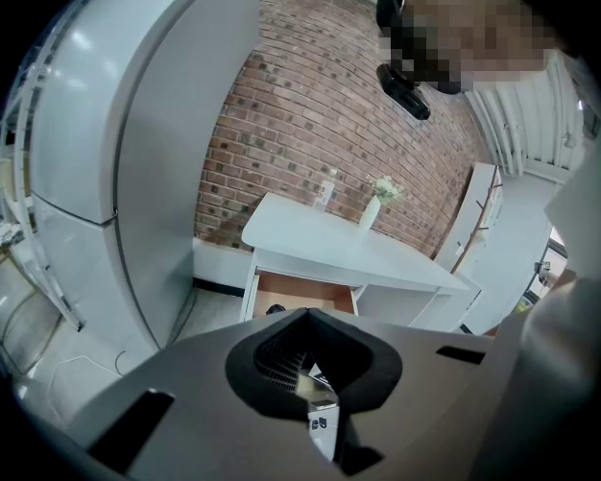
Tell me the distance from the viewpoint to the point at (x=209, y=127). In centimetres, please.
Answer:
46.2
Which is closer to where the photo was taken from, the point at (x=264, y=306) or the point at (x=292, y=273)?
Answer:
point at (x=292, y=273)
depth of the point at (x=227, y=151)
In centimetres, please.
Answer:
61.0
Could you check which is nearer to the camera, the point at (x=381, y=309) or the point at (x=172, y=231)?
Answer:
point at (x=172, y=231)
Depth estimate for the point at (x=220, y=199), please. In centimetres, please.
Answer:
70.6
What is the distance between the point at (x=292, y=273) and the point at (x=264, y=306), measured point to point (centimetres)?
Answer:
14.9
